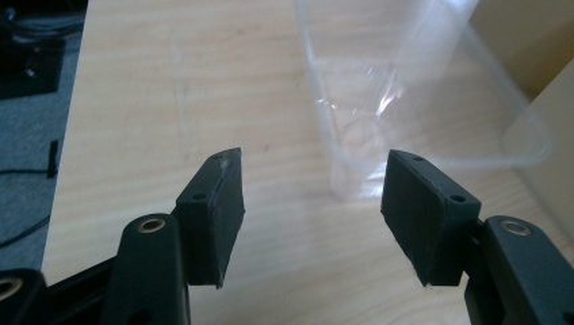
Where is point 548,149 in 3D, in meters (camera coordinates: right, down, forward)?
(0.167, -0.008, 0.186)

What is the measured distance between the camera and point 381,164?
20.9cm

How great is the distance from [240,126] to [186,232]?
0.506ft

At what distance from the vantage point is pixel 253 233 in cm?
17.7

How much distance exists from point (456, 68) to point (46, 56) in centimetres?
144.7

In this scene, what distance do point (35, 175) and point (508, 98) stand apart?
1.13 meters

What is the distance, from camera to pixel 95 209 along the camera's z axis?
0.18m

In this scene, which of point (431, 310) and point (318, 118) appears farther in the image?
point (318, 118)

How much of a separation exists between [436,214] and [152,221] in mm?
71

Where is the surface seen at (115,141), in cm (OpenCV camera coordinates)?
(-12.2, -1.5, 20.7)

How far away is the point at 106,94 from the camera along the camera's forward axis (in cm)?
23.2

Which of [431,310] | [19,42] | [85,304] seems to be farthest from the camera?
[19,42]

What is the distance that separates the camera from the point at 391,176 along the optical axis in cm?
10.0

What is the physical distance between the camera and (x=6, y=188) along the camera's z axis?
2.778 ft

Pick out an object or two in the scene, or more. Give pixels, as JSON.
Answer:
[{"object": "flat clear plastic lid", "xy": [418, 87]}]

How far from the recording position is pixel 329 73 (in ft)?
0.85

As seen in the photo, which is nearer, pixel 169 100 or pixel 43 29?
pixel 169 100

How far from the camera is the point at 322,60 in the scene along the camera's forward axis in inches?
10.61
